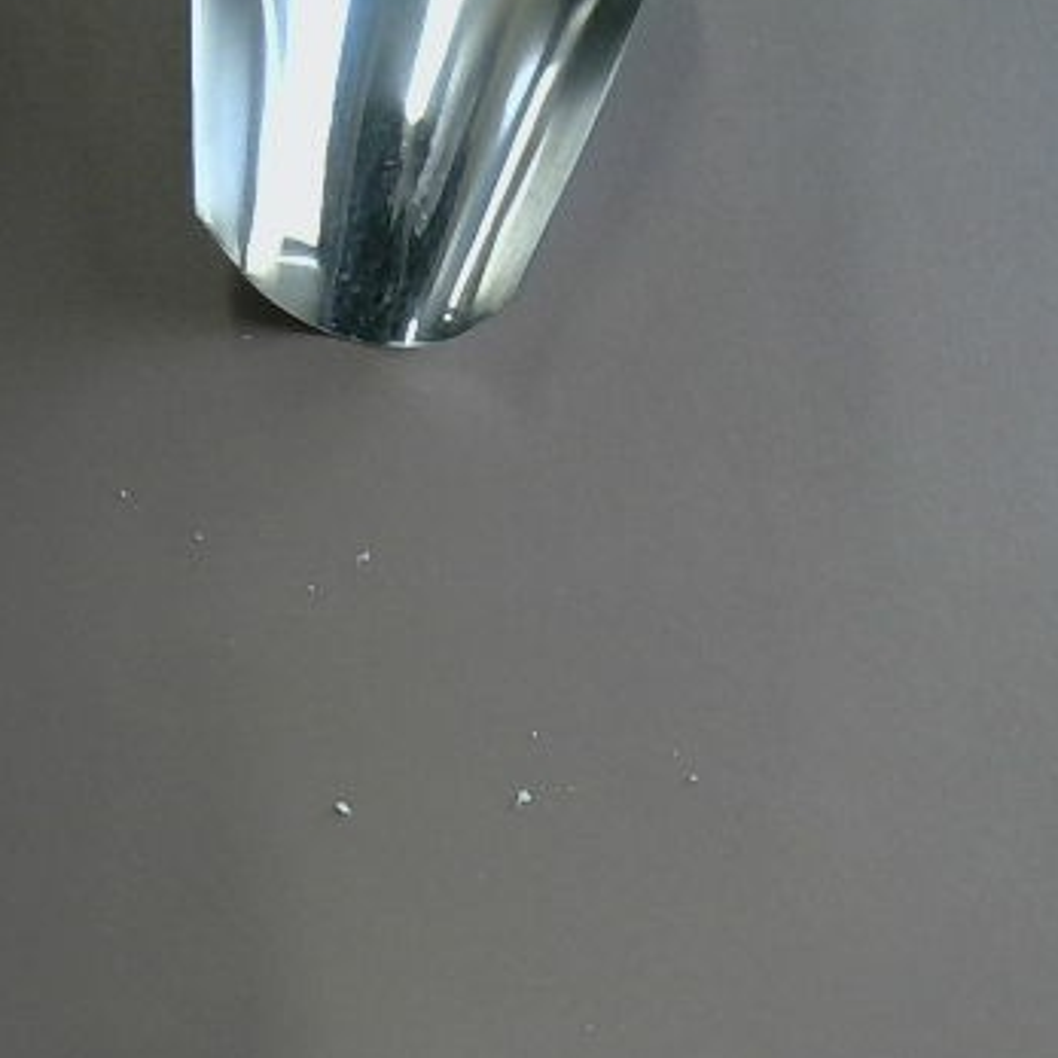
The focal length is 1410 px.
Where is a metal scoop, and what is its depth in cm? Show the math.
Location: (416, 108)
Opposite edges: (190, 137), (589, 137)
Size in pixels = 589 - 190 = 399 px
Physical size: about 8.2 cm
Depth = focal length * physical size / size in pixels = 1410 * 8.2 / 399 = 29.0 cm
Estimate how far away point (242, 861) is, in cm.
31.1
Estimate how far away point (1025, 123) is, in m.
0.319
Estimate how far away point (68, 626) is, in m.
0.309
